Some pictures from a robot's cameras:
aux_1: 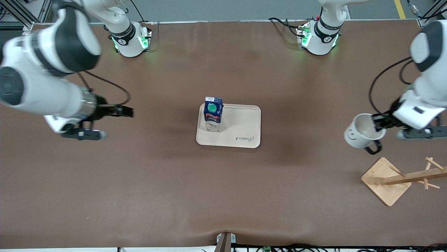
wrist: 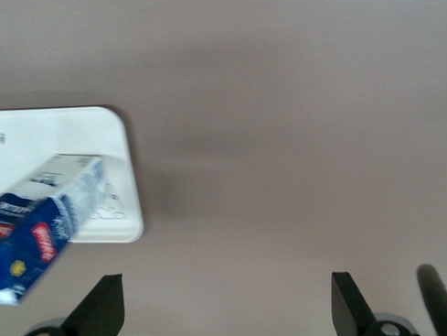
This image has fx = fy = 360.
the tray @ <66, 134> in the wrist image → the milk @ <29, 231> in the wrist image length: 7.0 in.
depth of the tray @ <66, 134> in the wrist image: 20.5 in.
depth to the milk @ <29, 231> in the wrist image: 15.3 in.
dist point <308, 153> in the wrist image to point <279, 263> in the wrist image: 7.5 in.
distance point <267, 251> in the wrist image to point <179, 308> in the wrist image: 8.0 in.
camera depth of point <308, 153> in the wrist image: 19.0 in.
